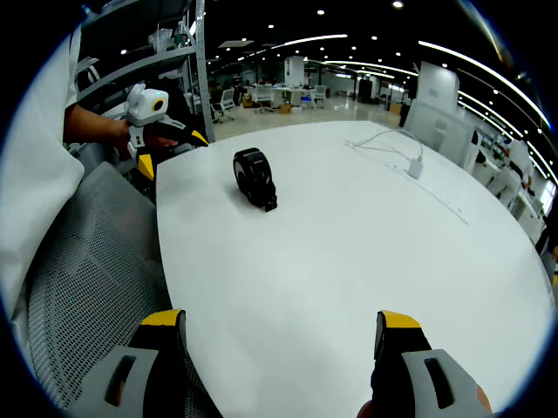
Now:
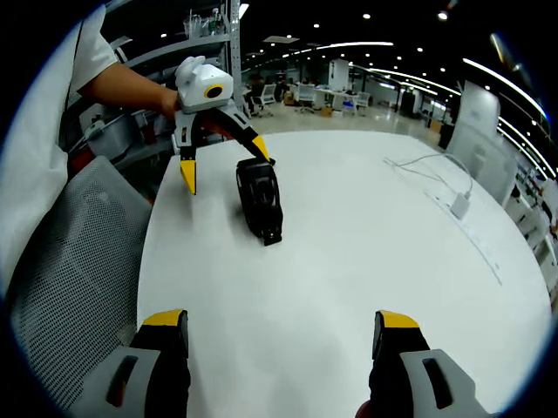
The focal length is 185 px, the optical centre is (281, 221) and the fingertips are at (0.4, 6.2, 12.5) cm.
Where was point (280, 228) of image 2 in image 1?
[275, 197]
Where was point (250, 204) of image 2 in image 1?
[250, 182]
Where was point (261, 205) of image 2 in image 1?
[259, 182]
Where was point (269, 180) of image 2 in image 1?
[263, 162]
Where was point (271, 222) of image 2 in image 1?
[267, 194]
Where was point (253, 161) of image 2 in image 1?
[248, 151]
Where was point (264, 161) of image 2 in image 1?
[256, 150]
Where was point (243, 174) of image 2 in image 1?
[242, 160]
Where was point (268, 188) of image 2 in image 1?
[264, 167]
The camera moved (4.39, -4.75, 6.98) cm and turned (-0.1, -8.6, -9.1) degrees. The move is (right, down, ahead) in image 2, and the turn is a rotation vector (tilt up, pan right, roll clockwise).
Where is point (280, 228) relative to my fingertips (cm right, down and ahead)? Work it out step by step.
Same point in image 1: (275, 197)
Lens distortion: small
Without the rotation = (275, 197) rotated by (0.1, 8.6, 9.1) degrees = (307, 198)
Disparity in y = 198 - 228 = -30 px
Pixels from centre = 198 - 221 = -23 px
Depth = (focal length · move down - pixels from centre · move ahead) / disparity = (185 · (-4.75) - (-23) · 6.98) / (-30) = (-878.75 - (-160.54)) / (-30) = -718.21 / (-30) = 23.9 cm
Right of the camera = (x - centre x) · depth / focal length = (280 - 281) · 23.9 / 185 = -0.1 cm
Down from the camera = (y - centre y) · depth / focal length = (228 - 221) · 23.9 / 185 = 0.9 cm
From the fingertips = (right, down, depth) - fingertips = (-0.1, 0.9, 23.9) - (0.4, 6.2, 12.5) = (-0.5, -5.3, 11.4) cm
If I closed now, would that point be between the fingertips? no
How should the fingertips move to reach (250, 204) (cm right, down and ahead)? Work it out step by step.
Same point in image 1: (250, 182)
Lens distortion: small
Without the rotation = (250, 182) rotated by (0.1, 8.6, 9.1) degrees = (284, 180)
Disparity in x = 284 - 250 = 34 px
Pixels from centre = 284 - 281 = 3 px
Depth = (focal length · move right - pixels from centre · move ahead) / disparity = (185 · 4.39 - 3 · 6.98) / 34 = (812.15 - 20.94) / 34 = 791.21 / 34 = 23.3 cm
Right of the camera = (x - centre x) · depth / focal length = (250 - 281) · 23.3 / 185 = -3.9 cm
Down from the camera = (y - centre y) · depth / focal length = (204 - 221) · 23.3 / 185 = -2.1 cm
From the fingertips = (right, down, depth) - fingertips = (-3.9, -2.1, 23.3) - (0.4, 6.2, 12.5) = (-4.3, -8.3, 10.8) cm
If I closed now, would that point be between the fingertips? no
